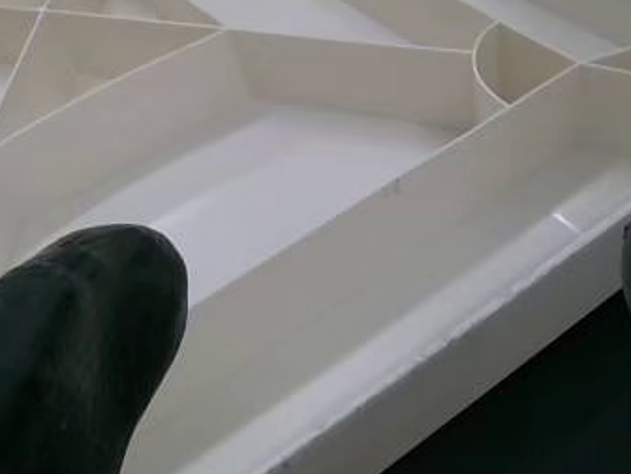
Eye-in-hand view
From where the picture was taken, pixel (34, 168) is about 9.1 in away.
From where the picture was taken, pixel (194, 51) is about 9.5 in away.
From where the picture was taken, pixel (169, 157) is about 9.8 in away.
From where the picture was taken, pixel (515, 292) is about 6.0 in away.
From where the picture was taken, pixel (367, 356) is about 7.3 in away.
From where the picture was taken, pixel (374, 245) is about 7.6 in away.
